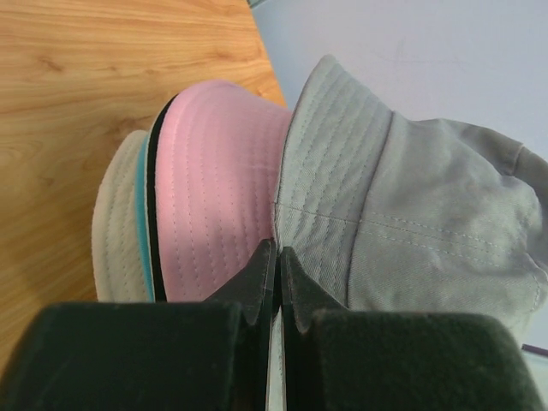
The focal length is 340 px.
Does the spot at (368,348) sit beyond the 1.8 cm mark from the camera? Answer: yes
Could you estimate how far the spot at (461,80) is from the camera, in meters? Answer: It's roughly 0.546 m from the lens.
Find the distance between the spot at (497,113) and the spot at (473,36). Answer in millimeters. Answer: I'd say 129 mm.
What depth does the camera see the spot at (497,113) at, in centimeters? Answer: Somewhere near 54.5 cm.
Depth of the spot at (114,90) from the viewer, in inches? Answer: Close to 11.8 in.
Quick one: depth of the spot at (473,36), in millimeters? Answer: About 517 mm from the camera.
